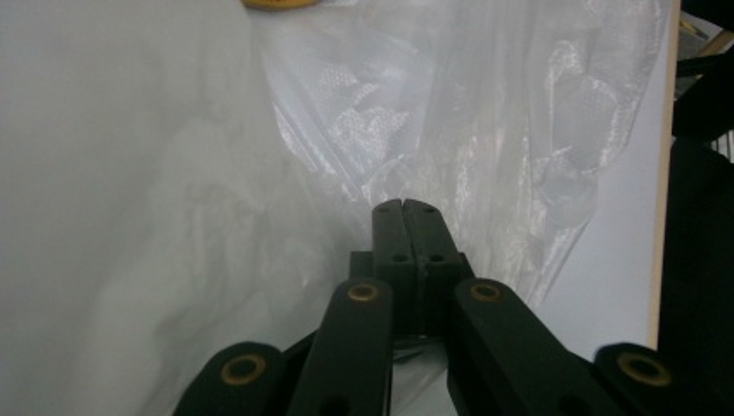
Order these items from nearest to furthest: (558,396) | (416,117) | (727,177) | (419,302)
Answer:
(558,396), (419,302), (416,117), (727,177)

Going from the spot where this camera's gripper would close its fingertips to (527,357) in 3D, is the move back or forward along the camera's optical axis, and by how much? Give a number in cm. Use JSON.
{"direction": "back", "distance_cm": 6.0}

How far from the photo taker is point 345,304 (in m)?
0.07

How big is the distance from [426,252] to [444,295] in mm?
10

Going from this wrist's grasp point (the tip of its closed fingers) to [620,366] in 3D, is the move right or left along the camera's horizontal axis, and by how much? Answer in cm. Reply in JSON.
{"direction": "right", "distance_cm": 2.8}

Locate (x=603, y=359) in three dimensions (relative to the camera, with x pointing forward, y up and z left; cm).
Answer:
(5.7, -2.3, -3.6)

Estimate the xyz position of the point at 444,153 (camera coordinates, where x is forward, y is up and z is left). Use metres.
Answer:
(0.160, 0.023, -0.033)

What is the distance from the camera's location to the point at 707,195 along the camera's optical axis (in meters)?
0.28

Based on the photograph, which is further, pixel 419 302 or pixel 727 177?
pixel 727 177

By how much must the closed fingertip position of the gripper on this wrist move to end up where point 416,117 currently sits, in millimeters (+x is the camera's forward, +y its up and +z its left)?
(46, 46, -11)

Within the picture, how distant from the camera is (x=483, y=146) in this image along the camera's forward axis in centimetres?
16.5

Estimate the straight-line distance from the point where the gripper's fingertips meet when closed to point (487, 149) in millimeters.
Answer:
75

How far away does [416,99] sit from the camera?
161 millimetres

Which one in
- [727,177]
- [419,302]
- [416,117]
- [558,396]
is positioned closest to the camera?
[558,396]

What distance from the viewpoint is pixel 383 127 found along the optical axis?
0.15 m

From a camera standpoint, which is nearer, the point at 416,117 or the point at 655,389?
the point at 655,389

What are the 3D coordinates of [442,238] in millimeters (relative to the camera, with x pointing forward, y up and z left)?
(90, -7, -18)

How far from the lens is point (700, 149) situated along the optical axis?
0.32 m

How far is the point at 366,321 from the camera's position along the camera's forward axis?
6.3 cm

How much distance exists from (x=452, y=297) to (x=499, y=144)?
0.11m

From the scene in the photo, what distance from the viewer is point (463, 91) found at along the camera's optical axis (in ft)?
0.55

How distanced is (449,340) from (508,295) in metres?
0.01

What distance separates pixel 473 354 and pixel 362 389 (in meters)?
0.02

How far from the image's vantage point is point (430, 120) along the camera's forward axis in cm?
16.1

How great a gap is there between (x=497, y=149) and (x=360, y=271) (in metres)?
0.11
